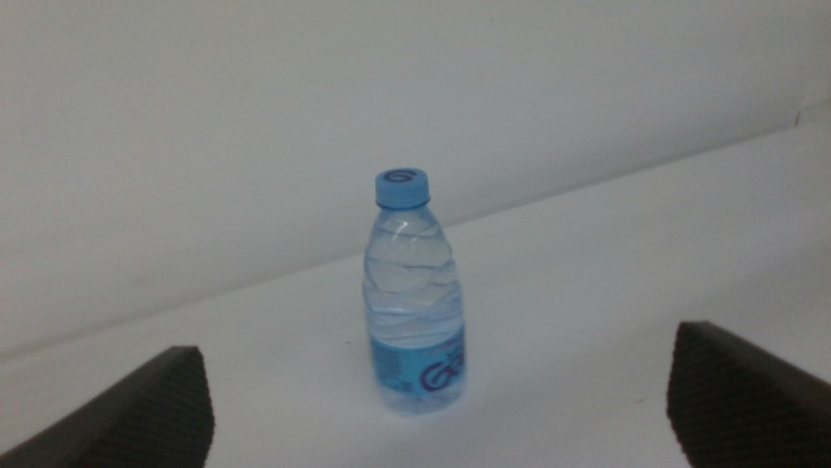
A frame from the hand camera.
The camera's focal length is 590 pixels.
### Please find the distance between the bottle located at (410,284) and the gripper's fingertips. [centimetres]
Distance from the claw tips to the bottle located at (410,284) is estimated at 22.9 centimetres.

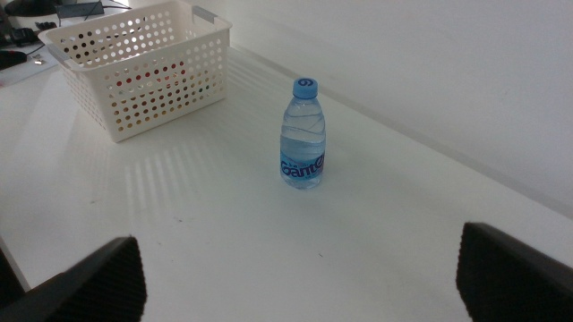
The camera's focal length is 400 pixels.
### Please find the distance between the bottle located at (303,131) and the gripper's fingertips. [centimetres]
Distance from the claw tips to the bottle located at (303,131) is estimated at 42.5 centimetres.

